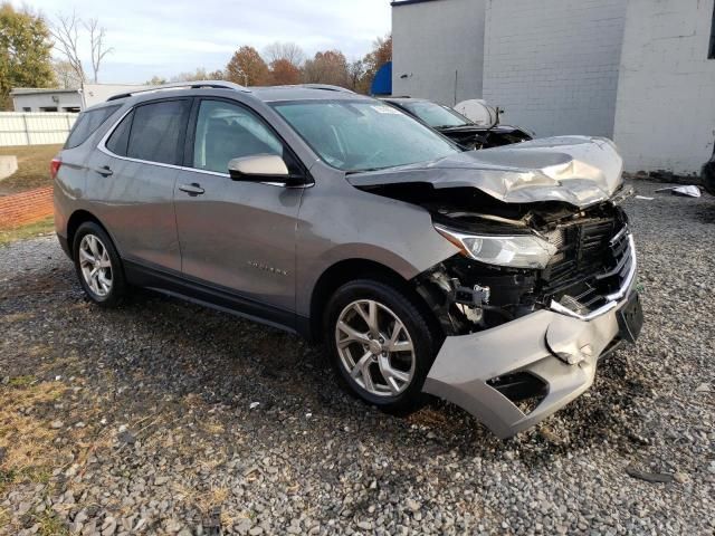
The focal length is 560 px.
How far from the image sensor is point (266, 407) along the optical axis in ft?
10.6

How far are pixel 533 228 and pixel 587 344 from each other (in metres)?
0.61

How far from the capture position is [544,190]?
2.60 metres

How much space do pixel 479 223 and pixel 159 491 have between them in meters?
1.94

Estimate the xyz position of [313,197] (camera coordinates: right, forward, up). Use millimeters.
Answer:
(-246, 3107, 395)

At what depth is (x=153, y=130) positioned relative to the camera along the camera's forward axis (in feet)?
13.7

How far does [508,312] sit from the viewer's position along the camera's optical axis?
2.57 meters

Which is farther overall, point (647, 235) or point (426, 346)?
point (647, 235)

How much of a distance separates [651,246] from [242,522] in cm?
576

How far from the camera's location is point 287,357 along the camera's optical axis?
385 centimetres

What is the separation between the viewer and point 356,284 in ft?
9.66

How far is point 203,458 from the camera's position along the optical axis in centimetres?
279

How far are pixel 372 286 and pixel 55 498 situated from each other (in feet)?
5.83

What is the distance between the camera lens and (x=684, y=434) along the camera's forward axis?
283 centimetres

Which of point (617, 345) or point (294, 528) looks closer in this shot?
point (294, 528)

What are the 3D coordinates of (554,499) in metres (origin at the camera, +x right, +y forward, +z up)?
(0.86, 2.43, -1.01)

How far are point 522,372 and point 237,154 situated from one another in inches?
86.3

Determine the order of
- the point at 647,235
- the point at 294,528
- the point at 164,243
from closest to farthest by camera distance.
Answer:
the point at 294,528, the point at 164,243, the point at 647,235

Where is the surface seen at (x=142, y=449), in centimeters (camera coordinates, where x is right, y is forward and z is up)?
(-111, 289, -94)

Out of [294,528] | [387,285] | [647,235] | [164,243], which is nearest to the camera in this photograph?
[294,528]

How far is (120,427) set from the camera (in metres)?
3.10

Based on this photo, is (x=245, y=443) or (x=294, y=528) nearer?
(x=294, y=528)

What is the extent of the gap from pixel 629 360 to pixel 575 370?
1.19 metres
